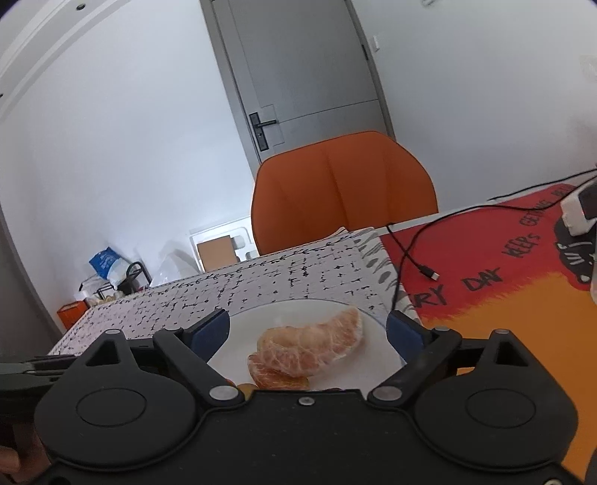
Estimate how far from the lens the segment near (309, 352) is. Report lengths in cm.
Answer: 19.9
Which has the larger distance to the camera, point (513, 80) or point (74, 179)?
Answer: point (74, 179)
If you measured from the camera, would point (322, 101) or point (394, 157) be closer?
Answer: point (394, 157)
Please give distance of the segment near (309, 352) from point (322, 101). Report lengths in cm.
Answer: 154.1
